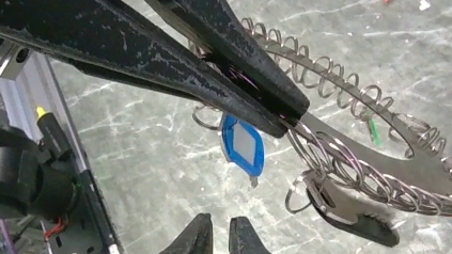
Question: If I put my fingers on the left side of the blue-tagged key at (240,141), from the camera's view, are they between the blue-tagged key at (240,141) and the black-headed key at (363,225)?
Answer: no

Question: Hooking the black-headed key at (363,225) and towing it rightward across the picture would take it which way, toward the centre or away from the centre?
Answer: away from the centre

